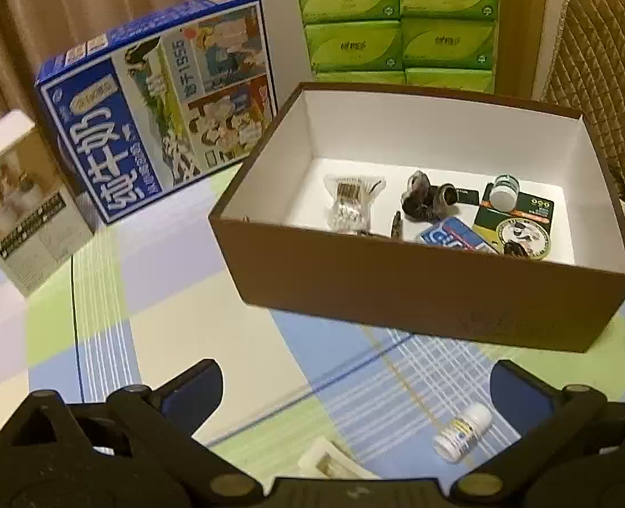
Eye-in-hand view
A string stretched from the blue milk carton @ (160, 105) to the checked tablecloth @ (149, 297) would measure 9.0 in.
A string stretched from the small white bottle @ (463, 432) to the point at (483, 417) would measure 0.9 in.
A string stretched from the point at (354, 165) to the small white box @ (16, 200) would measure 17.2 in.
